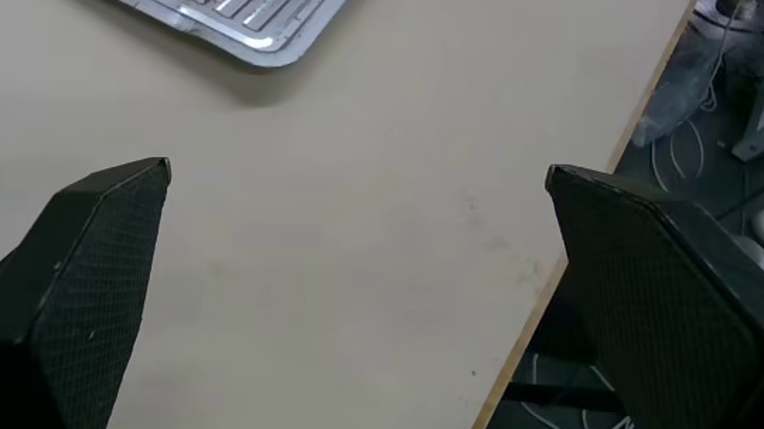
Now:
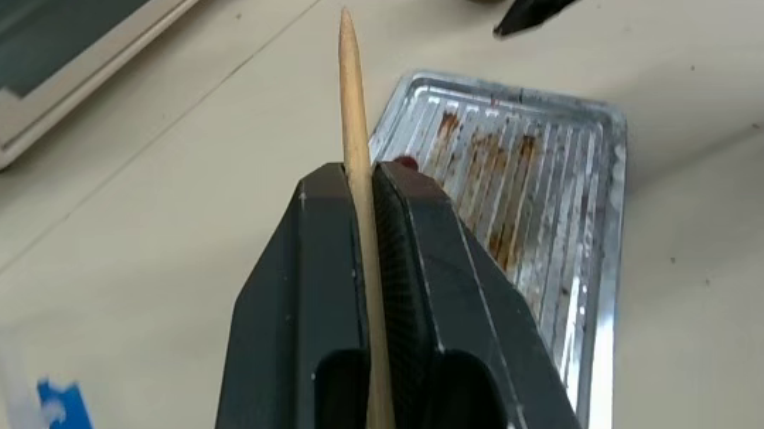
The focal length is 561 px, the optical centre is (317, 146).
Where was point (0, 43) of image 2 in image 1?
out of view
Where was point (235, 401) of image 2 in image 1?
on the gripper
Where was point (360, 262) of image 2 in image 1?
on the gripper
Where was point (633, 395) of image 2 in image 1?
[355, 41]
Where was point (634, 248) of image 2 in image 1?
out of view
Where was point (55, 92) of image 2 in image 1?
out of view
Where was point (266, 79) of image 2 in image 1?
out of view
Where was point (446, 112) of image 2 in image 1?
out of view
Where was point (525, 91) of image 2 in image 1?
out of view
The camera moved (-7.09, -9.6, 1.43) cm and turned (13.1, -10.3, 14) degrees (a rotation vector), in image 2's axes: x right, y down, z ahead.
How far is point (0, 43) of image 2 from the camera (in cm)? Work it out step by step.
Match in image 1: out of view, so can't triangulate
Estimated depth: about 30.5 cm
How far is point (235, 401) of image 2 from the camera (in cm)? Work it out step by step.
Match in image 1: it moves with the camera, so can't triangulate
Estimated depth: about 5.7 cm
